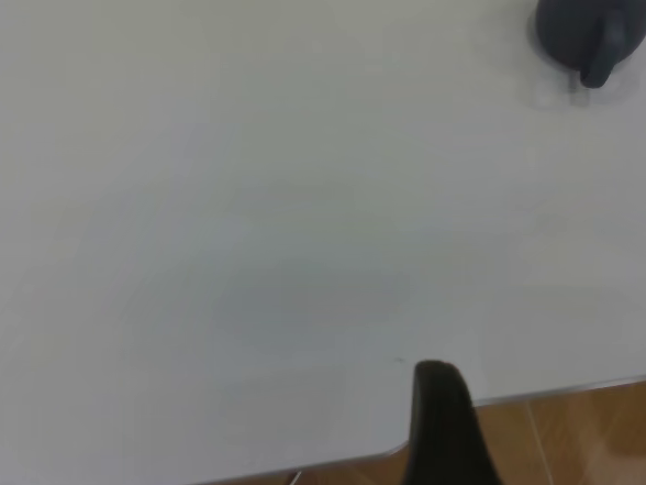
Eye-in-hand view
Question: Estimate the distance between the camera and pixel <357, 131>. (in centimeters) Reply in plain English.
Answer: Seen from the camera, pixel <357, 131> lies at a depth of 54.8cm.

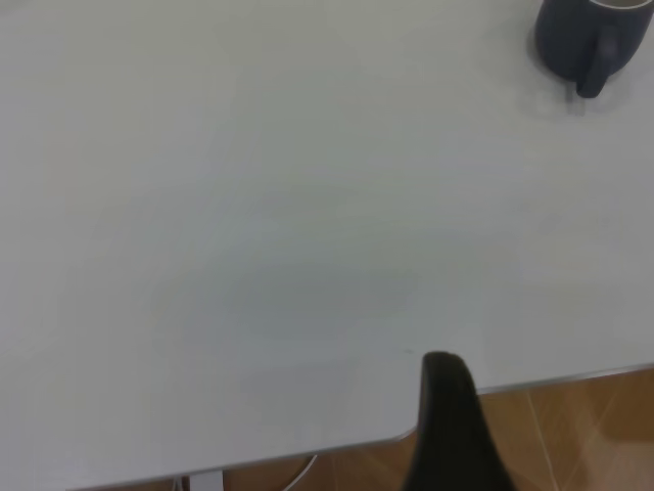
Question: Estimate the distance between the camera and pixel <515, 407>. (in centimeters) Reply in plain English.
Answer: Seen from the camera, pixel <515, 407> lies at a depth of 124.4cm.

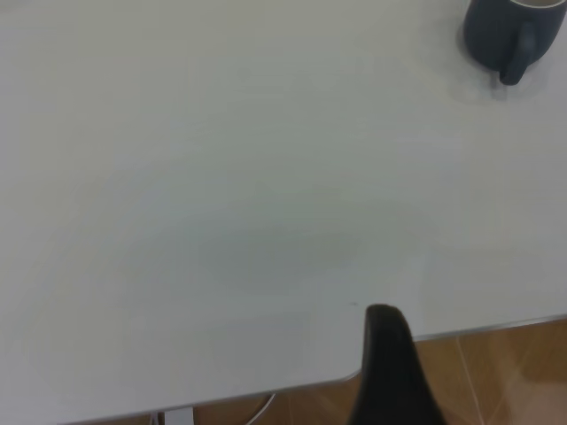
Question: Estimate the distance between the camera and pixel <552, 119>. (in centimeters) Reply in plain English.
Answer: Seen from the camera, pixel <552, 119> lies at a depth of 54.5cm.

